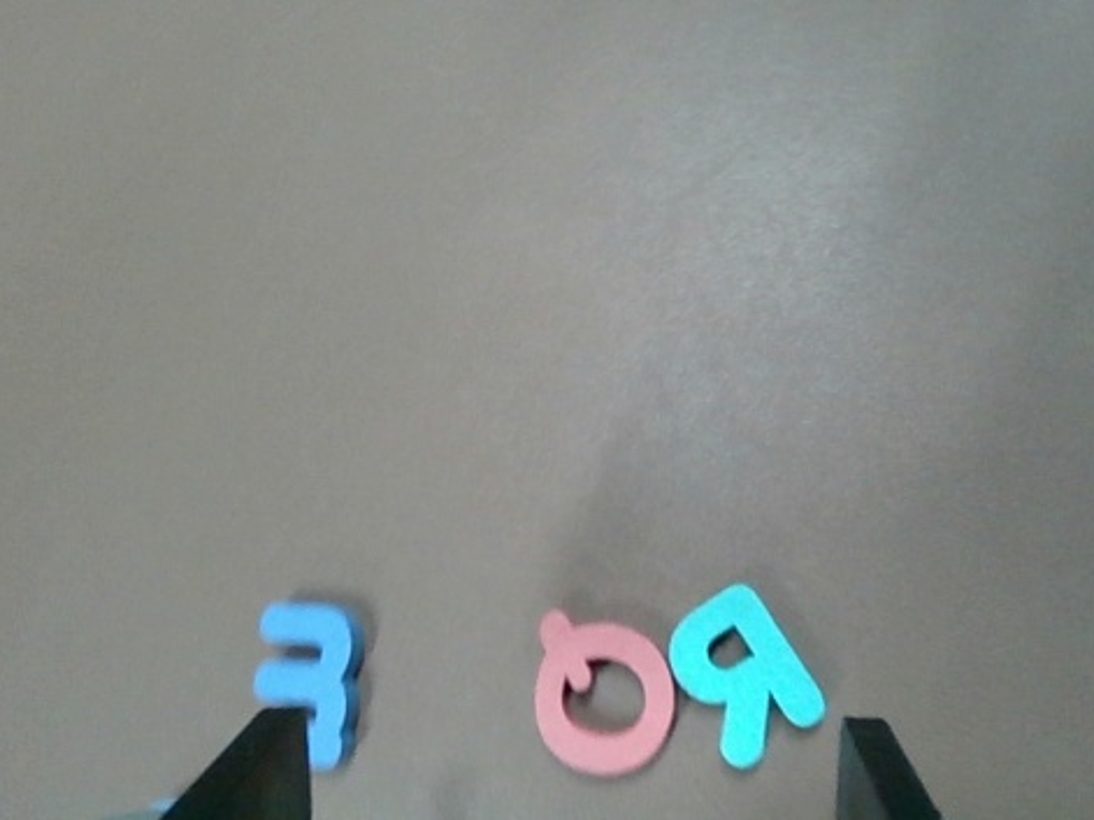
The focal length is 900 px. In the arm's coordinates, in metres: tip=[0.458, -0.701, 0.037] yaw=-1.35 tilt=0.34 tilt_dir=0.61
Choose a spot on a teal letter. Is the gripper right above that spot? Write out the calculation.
Teal letter: at (772, 672)
Going straight down, the gripper lands at: (608, 737)
Gap right in the picture ≈ 0.036 m
Gap up in the picture ≈ 0.014 m
Picture right, in the arm's axes = (cos(yaw), sin(yaw)) = (cos(-1.35), sin(-1.35)) = (0.219, -0.976)
Picture up, in the arm's axes = (-sin(yaw), cos(yaw)) = (0.976, 0.219)
Move = gap right · picture right + gap up · picture up = 0.036 · (0.219, -0.976) + 0.014 · (0.976, 0.219) = (0.022, -0.032) m
New position = tip + move = (0.458, -0.701) + (0.022, -0.032) = (0.480, -0.733) m
Length of the move = √(0.022² + (-0.032)²) = 0.039 m
Lined up (within 0.02 m)? 0.039 ≥ 0.02, so no
